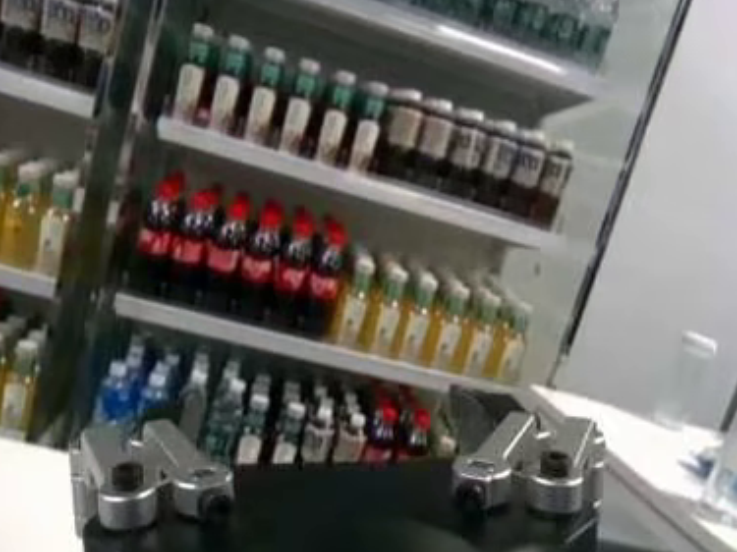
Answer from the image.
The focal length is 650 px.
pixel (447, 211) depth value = 4.5 feet
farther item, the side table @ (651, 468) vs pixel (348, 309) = pixel (348, 309)
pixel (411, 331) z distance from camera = 4.6 feet
